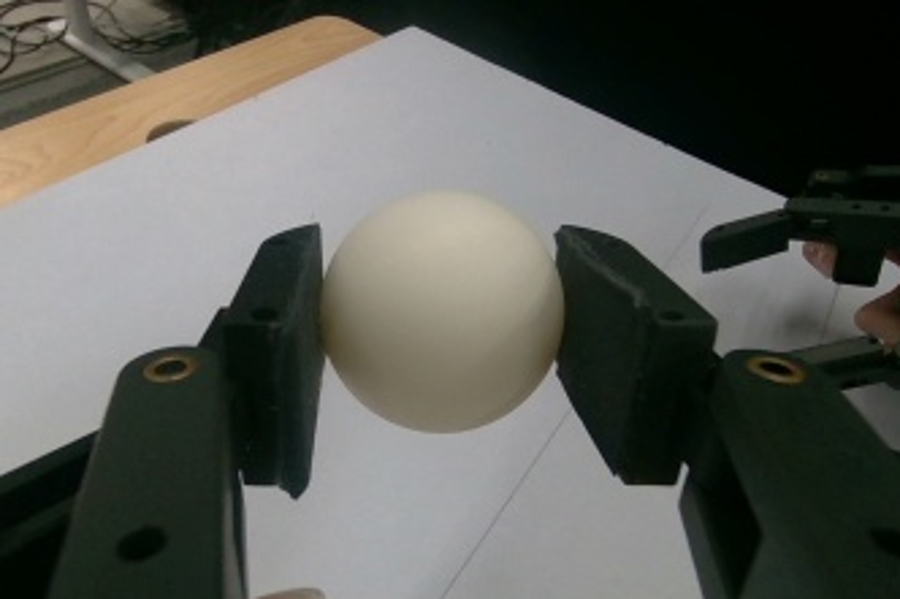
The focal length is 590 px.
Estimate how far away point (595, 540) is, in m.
0.24
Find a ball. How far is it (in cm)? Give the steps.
Pixel: (443, 302)
Endpoints: (441, 193), (441, 432)
Size in pixels = 432 - 193 = 239 px
Actual size ≈ 4.4 cm
Distance from the camera = focal length · actual size / size in pixels = 590 · 4.4 / 239 = 10.9 cm
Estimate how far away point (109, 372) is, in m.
0.26
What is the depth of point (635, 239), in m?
0.38
